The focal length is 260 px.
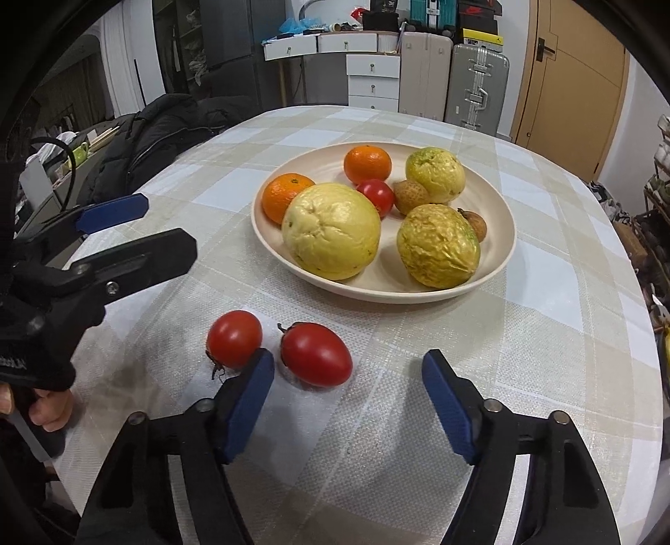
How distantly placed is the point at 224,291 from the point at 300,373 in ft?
0.27

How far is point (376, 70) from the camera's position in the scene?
1.31 meters

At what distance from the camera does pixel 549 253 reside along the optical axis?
18.3 centimetres

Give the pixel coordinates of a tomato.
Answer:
(377, 195)

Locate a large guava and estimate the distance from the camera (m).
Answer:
(331,231), 0.122 m

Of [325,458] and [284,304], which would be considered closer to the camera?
[325,458]

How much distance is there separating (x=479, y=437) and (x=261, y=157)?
0.34m

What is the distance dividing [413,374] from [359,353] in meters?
0.03

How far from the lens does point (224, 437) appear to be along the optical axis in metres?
0.06

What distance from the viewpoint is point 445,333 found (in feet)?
0.46

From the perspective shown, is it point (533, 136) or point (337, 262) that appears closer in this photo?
point (337, 262)

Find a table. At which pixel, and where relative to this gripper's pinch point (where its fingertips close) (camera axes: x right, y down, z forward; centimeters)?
(545, 335), offset (13.3, -0.6, 0.5)

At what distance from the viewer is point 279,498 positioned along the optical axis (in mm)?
87

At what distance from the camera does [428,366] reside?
10.6cm

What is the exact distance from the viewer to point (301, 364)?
4.35 inches

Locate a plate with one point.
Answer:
[501, 255]

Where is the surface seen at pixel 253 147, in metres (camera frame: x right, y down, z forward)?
(-0.131, -0.199, 0.303)

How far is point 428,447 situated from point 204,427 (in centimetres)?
9.7

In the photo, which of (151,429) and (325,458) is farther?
(325,458)

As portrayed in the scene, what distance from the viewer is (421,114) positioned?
1504mm

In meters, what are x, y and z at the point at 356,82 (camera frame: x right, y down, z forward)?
(0.068, -1.535, 1.446)
